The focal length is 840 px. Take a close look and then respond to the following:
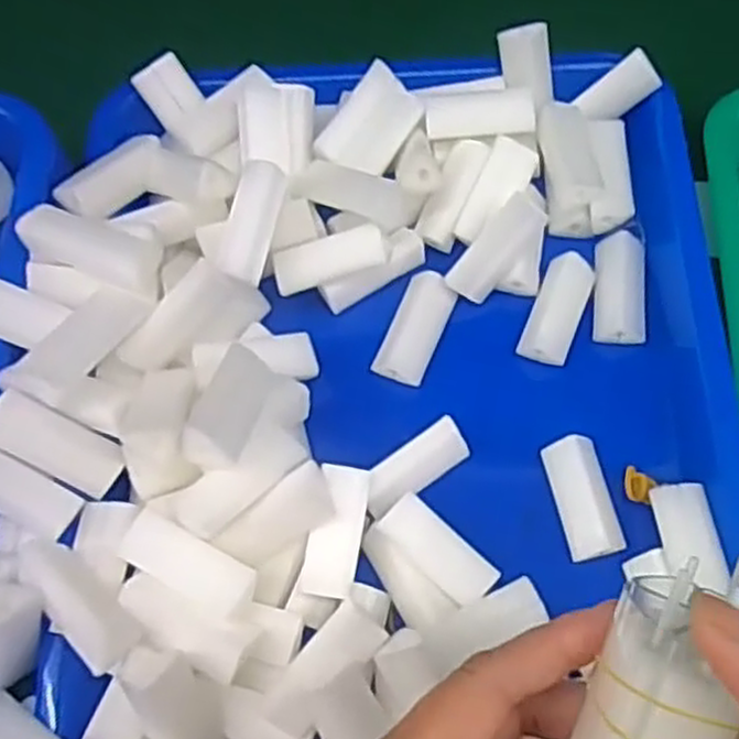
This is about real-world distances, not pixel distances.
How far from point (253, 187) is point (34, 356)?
9.8 cm

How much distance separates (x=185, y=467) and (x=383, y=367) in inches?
3.52

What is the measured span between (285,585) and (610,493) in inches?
4.98

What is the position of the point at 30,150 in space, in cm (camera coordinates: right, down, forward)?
(-13.2, -8.6, 35.4)

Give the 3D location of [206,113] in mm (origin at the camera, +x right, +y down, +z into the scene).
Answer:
(-66, -105, 364)

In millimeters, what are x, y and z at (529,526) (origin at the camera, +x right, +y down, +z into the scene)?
(61, 60, 310)

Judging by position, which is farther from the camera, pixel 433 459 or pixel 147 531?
pixel 433 459

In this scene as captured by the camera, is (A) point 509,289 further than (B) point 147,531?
Yes

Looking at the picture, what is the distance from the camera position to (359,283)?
35.5 centimetres

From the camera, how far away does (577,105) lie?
0.358 metres

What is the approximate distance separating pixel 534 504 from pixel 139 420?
0.483ft

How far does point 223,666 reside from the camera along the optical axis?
0.889ft

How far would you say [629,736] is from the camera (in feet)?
0.560

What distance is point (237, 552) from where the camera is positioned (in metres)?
0.285

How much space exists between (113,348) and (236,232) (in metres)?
0.061

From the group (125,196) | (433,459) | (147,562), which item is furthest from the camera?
(125,196)

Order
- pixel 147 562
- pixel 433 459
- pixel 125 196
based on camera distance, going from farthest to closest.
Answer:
1. pixel 125 196
2. pixel 433 459
3. pixel 147 562

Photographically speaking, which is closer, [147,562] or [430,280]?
[147,562]

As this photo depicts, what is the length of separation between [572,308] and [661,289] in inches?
1.57

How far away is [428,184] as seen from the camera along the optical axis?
0.335 m

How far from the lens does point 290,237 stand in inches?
13.47

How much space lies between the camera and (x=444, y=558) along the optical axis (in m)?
0.292

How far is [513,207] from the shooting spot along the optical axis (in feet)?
1.078
